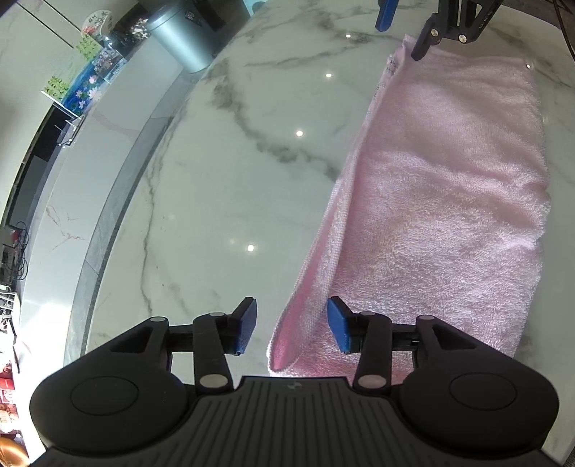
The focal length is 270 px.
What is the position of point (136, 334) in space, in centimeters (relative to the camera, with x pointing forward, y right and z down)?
(8.1, -5.4, 3.6)

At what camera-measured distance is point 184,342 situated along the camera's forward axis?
9.0 cm

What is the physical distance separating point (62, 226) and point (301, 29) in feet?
3.905

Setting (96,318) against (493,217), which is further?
(96,318)

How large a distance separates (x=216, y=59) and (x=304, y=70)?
180 mm

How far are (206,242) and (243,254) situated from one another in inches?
1.69

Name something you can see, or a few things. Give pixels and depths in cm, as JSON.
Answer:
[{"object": "glossy white marble counter", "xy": [223, 186], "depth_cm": 24.9}, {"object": "folded pink terry towel", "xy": [450, 201], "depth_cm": 14.4}]

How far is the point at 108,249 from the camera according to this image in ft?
3.102

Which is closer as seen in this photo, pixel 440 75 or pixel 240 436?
pixel 240 436

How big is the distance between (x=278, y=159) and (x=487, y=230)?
177 mm

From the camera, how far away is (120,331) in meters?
0.253

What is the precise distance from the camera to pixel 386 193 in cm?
16.2

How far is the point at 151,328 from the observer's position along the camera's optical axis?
8.6 cm

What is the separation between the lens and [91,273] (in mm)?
961

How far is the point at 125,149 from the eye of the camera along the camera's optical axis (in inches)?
42.26

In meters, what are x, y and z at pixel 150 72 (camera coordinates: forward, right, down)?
(1.019, -0.667, -0.785)

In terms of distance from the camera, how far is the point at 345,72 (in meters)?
0.240

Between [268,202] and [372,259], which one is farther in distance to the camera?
[268,202]
